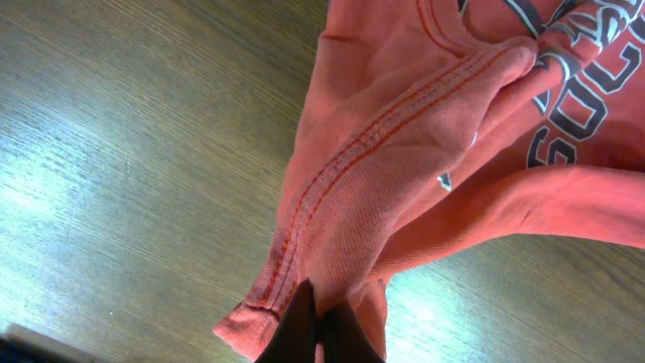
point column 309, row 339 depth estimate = 6.3 centimeters.
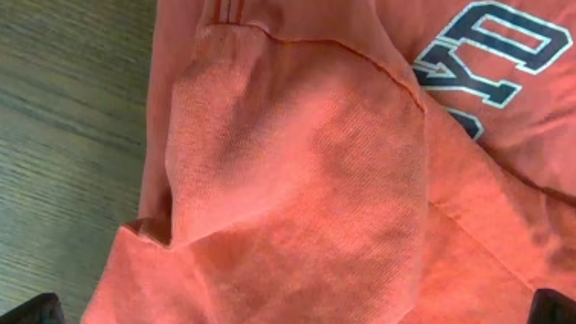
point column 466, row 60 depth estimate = 18.7 centimeters.
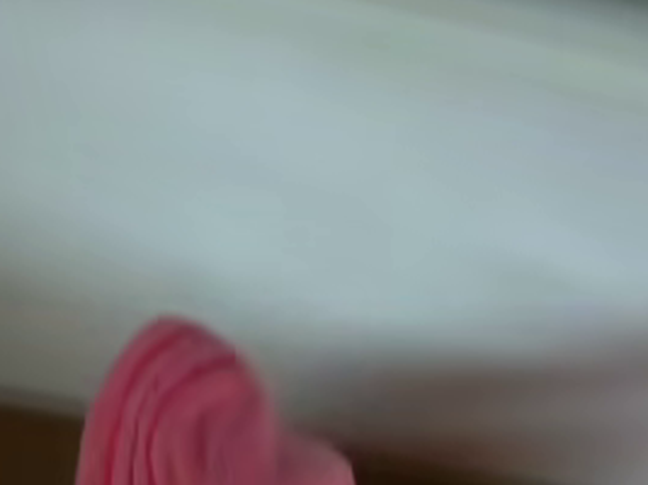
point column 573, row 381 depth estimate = 54.2 centimeters.
